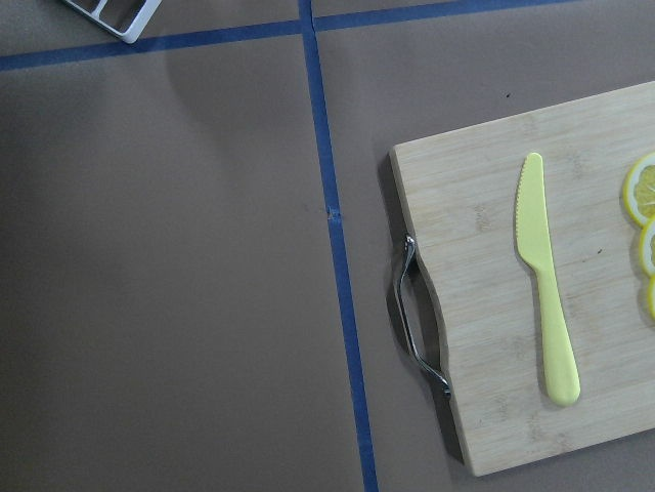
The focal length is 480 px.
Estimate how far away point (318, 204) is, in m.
0.339
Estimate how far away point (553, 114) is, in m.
0.333
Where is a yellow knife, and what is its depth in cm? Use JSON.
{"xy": [544, 287], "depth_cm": 33.1}
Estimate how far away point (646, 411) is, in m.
0.340
